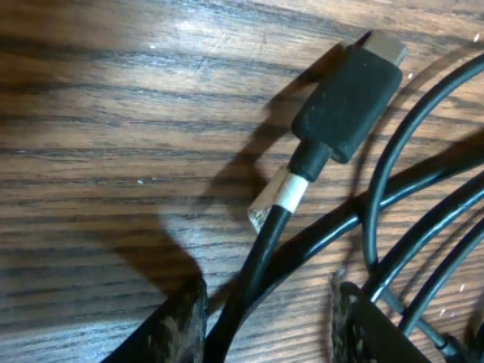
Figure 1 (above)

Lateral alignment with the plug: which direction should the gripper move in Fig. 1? Right
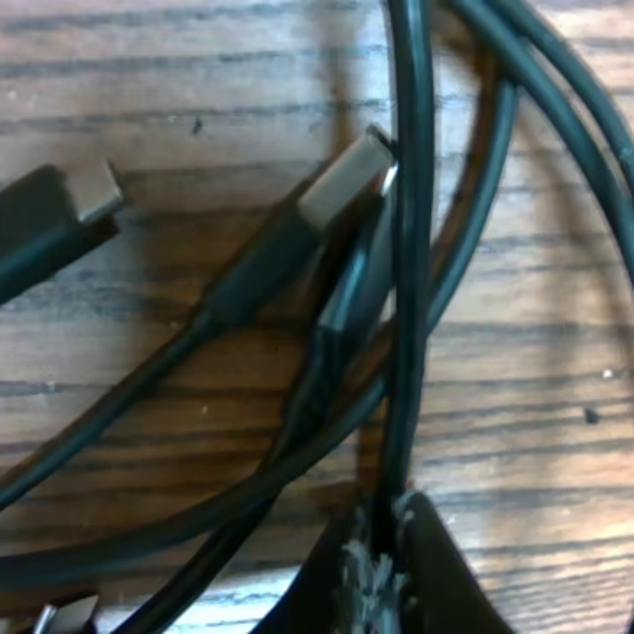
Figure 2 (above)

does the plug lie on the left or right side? Left
